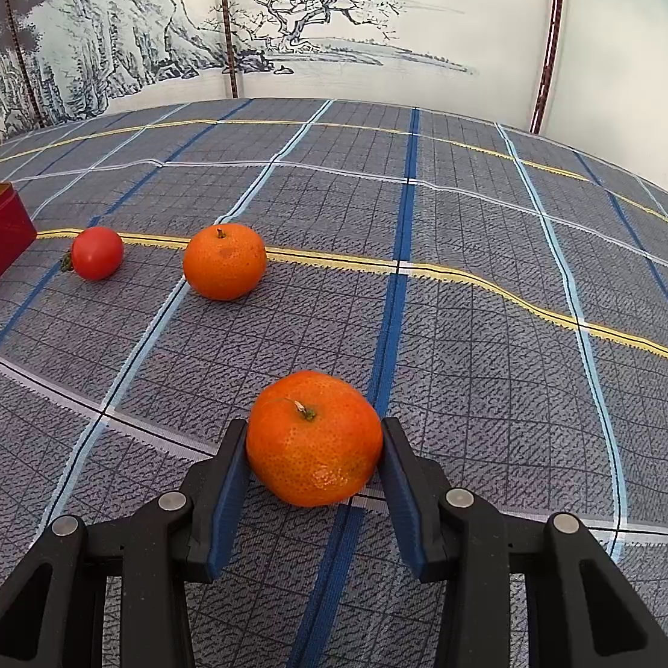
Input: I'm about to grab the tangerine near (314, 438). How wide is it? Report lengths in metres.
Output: 0.038 m
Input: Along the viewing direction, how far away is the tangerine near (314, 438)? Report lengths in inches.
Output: 3.7 in
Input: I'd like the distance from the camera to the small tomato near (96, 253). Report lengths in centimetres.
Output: 17.2 cm
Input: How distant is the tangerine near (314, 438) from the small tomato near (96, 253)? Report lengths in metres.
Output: 0.157 m
